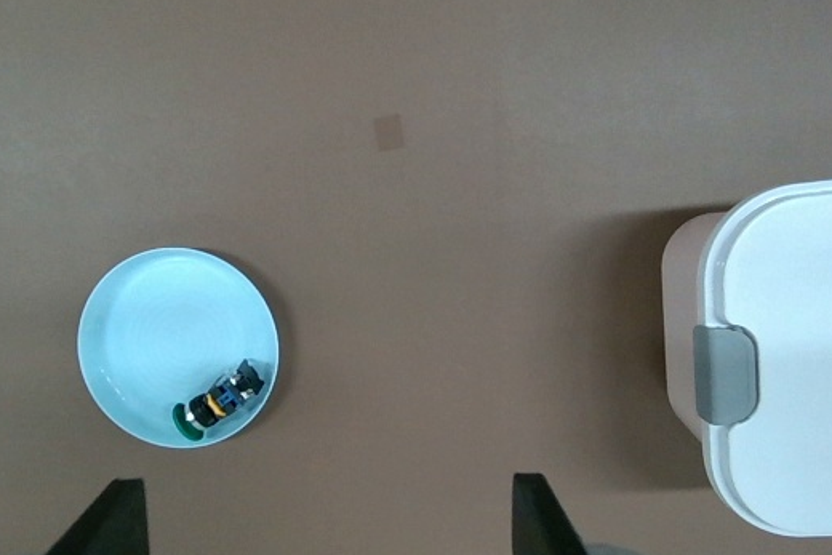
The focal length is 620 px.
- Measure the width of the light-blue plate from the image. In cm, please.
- ~18.6 cm
